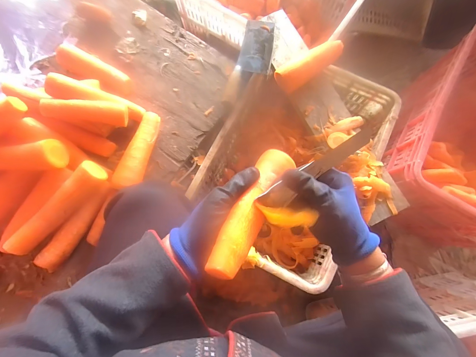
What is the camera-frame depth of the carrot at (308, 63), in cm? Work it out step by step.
Edge pixels: (277, 84), (343, 46)
Real span across the line of sight ≈ 17.1 cm
Span in the image = √((343 − 277)² + (84 − 46)²) = 76 px
Focal length ≈ 220 px
Depth = focal length × real span ÷ span in the image = 220 × 17.1 ÷ 76 = 49.5 cm
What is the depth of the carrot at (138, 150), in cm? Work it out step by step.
Edge pixels: (156, 113), (117, 188)
Real span across the line of sight ≈ 18.1 cm
Span in the image = √((156 − 117)² + (188 − 113)²) = 85 px
Depth = focal length × real span ÷ span in the image = 220 × 18.1 ÷ 85 = 46.8 cm
